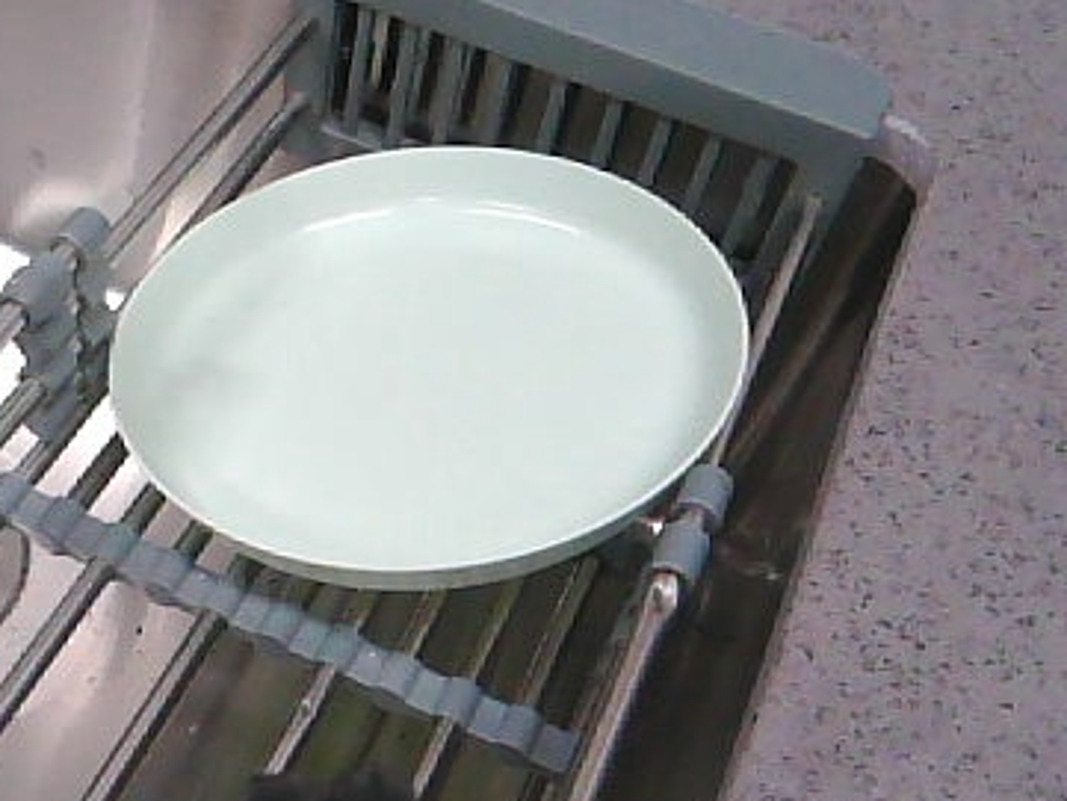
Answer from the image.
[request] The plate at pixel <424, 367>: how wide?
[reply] Maybe 171 mm.
